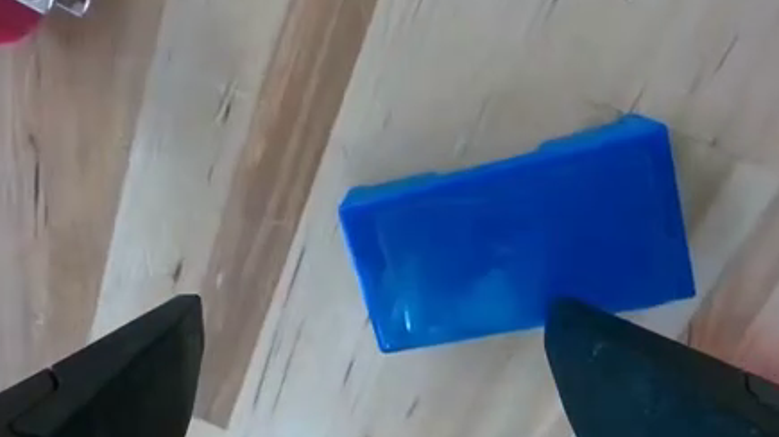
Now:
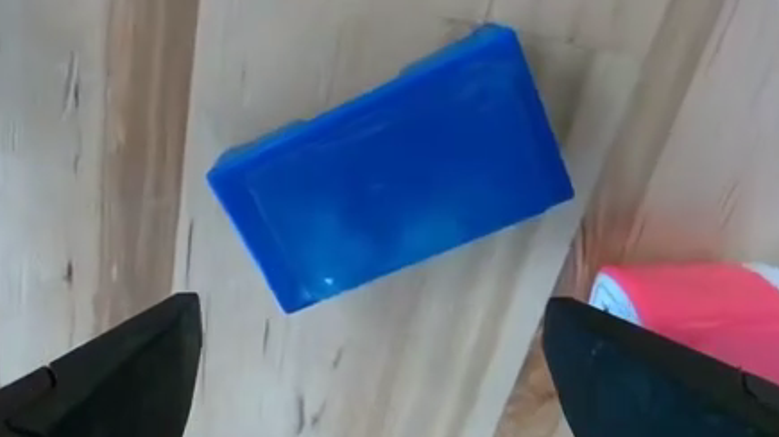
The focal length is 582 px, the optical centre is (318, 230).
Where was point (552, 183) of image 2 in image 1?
[673, 280]
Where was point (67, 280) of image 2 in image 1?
[173, 278]
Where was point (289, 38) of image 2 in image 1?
[437, 95]
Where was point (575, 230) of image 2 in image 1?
[683, 328]
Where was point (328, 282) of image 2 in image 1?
[431, 331]
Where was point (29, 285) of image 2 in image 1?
[138, 276]
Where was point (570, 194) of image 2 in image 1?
[690, 293]
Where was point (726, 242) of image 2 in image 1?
out of view
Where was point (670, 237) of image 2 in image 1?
out of view
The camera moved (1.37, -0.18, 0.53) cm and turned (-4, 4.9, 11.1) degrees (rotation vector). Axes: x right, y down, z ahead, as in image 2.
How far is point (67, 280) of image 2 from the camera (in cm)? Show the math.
Match in image 1: (173, 278)
Lens distortion: small
Without the rotation = (173, 278) rotated by (4, -4.9, -11.1) degrees = (128, 271)
Disparity in x = 128 - 67 = 61 px
Pixels from centre = 128 - 318 = -190 px
Depth = (focal length · move right - pixels from centre · move ahead) / disparity = (582 · 1.37 - (-190) · 0.53) / 61 = (797.34 - (-100.7)) / 61 = 898.04 / 61 = 14.7 cm
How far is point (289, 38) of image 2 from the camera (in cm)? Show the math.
Match in image 1: (437, 95)
Lens distortion: small
Without the rotation = (437, 95) rotated by (4, -4.9, -11.1) degrees = (356, 38)
Disparity in x = 356 - 289 = 67 px
Pixels from centre = 356 - 318 = 38 px
Depth = (focal length · move right - pixels from centre · move ahead) / disparity = (582 · 1.37 - 38 · 0.53) / 67 = (797.34 - 20.14) / 67 = 777.2 / 67 = 11.6 cm
